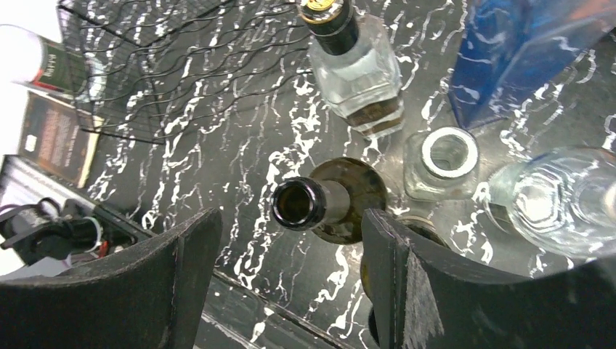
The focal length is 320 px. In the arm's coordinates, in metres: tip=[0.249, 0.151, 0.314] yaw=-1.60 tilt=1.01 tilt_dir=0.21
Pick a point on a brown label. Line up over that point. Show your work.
Brown label: pixel (379, 109)
Where the gripper would land: (300, 214)
Offset right in the image ≈ 0.024 m
Offset up in the image ≈ 0.096 m
Image right, in the arm's axes = (cos(yaw), sin(yaw)) = (cos(-1.60), sin(-1.60)) = (-0.029, -1.000)
Image up, in the arm's axes = (-sin(yaw), cos(yaw)) = (1.000, -0.029)
Move = offset right * image right + offset up * image up = 0.024 * (-0.029, -1.000) + 0.096 * (1.000, -0.029) = (0.095, -0.027) m
New position = tip + move = (0.249, 0.151) + (0.095, -0.027) = (0.344, 0.124) m
Length of the move = sqrt(0.095^2 + (-0.027)^2) = 0.099 m
Lined up already (within 0.02 m)? 0.099 >= 0.02, so no
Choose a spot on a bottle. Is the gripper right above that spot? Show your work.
Bottle: pixel (354, 62)
Where the gripper would land: (300, 214)
Offset right in the image ≈ 0.016 m
Offset up in the image ≈ 0.108 m
Image right, in the arm's axes = (cos(yaw), sin(yaw)) = (cos(-1.60), sin(-1.60)) = (-0.029, -1.000)
Image up, in the arm's axes = (-sin(yaw), cos(yaw)) = (1.000, -0.029)
Move = offset right * image right + offset up * image up = 0.016 * (-0.029, -1.000) + 0.108 * (1.000, -0.029) = (0.108, -0.019) m
New position = tip + move = (0.249, 0.151) + (0.108, -0.019) = (0.357, 0.132) m
Length of the move = sqrt(0.108^2 + (-0.019)^2) = 0.110 m
Lined up (within 0.02 m)? 0.110 >= 0.02, so no
